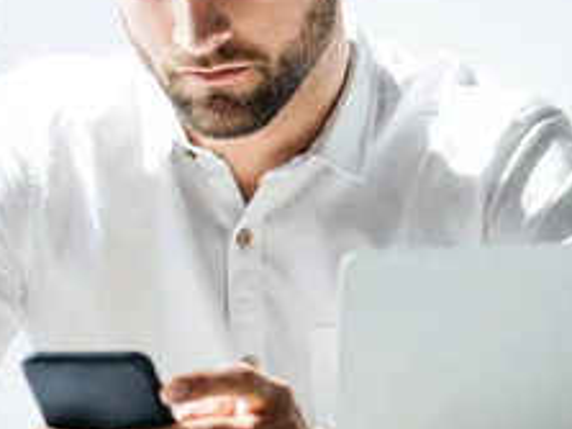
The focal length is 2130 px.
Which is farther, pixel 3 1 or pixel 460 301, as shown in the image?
pixel 3 1

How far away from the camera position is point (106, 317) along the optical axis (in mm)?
2400

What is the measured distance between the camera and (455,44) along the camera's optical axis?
3456 mm

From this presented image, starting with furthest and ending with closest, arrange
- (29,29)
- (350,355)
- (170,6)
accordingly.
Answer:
(29,29), (170,6), (350,355)

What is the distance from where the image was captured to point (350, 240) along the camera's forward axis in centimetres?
235

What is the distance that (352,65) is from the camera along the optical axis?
241cm

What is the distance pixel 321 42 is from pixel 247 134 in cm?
13

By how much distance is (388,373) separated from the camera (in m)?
1.41

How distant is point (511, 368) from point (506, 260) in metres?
0.08

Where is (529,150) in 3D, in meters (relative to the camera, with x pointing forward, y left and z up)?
(2.30, -0.26, 0.07)

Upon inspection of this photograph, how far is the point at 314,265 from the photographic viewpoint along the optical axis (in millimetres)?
2342

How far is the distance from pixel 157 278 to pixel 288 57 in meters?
0.31

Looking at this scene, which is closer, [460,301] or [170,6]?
[460,301]

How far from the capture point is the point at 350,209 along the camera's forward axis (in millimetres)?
2350

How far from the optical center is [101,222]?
93.9 inches

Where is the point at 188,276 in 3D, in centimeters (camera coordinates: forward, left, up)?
(236, 11, -7)

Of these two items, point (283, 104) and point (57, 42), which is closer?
point (283, 104)

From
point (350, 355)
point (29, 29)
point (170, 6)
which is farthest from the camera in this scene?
point (29, 29)

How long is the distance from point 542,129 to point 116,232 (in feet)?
1.59

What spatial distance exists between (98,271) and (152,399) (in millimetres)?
899

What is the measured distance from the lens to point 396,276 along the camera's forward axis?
140 cm

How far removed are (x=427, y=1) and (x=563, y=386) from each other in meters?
2.05

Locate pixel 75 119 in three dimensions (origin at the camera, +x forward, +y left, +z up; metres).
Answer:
(2.41, 0.24, 0.11)
